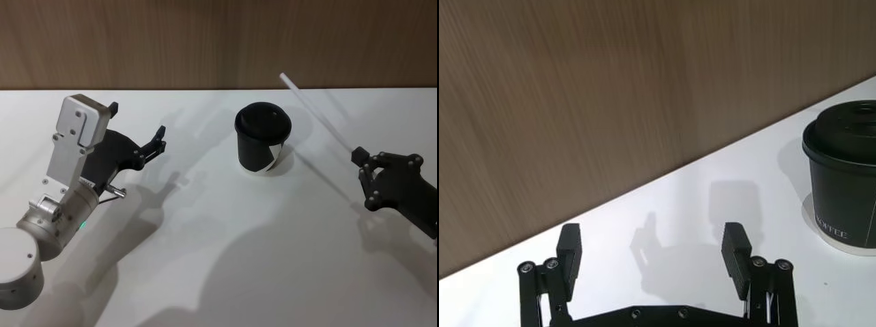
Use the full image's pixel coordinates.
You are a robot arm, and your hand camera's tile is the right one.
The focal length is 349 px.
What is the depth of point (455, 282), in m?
0.362
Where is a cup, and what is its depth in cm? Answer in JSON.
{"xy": [865, 175], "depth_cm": 23.1}
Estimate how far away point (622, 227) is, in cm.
37.9
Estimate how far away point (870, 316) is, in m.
0.236
